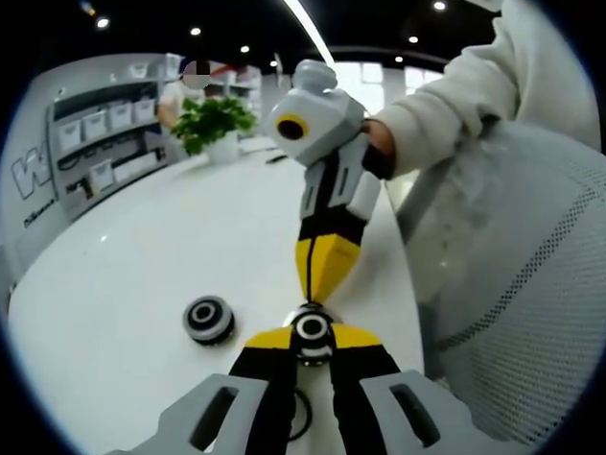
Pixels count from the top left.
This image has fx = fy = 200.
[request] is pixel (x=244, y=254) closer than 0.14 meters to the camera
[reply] No.
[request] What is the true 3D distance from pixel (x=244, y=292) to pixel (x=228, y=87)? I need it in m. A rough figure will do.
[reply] 3.7 meters.
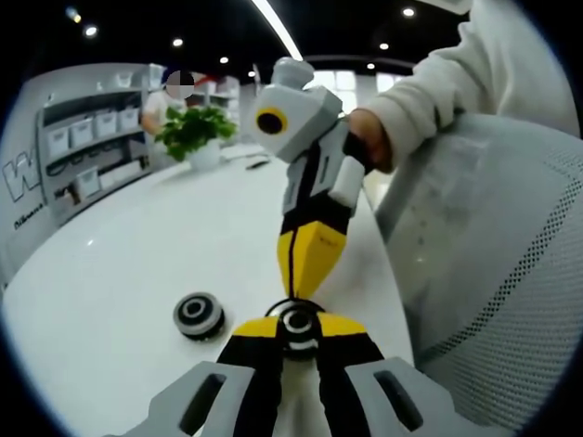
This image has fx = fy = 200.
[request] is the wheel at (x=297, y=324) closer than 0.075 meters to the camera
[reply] No.
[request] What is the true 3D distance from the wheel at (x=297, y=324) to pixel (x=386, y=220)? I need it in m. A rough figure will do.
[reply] 0.2 meters.
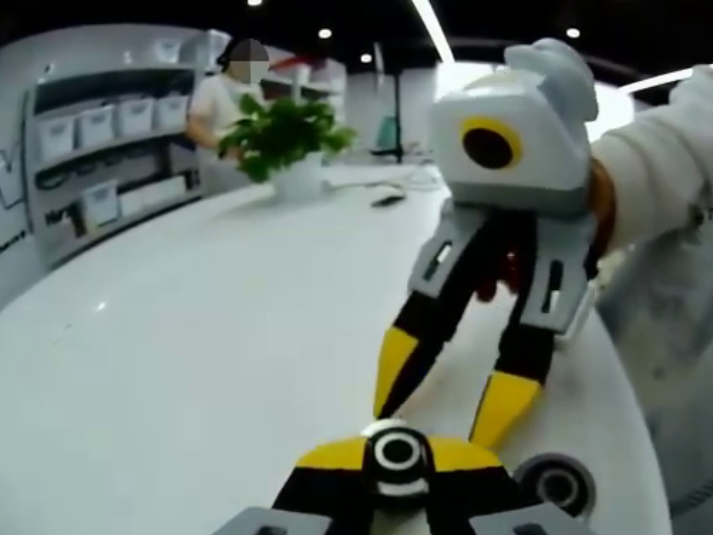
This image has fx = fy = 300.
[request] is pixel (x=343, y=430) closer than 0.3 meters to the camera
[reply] Yes.
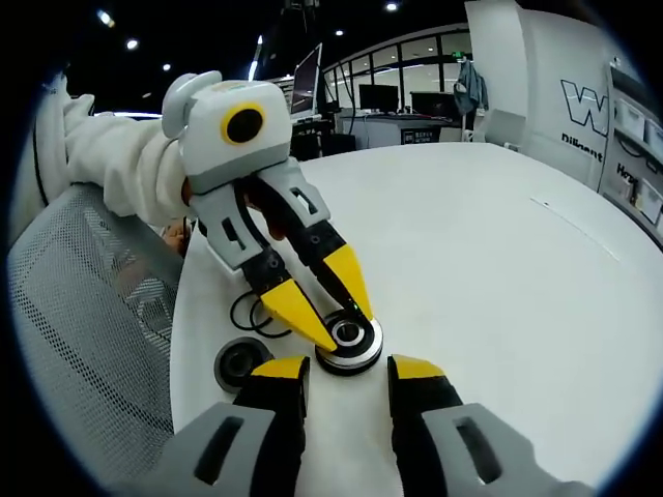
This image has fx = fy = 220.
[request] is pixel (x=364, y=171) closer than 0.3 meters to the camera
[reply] No.
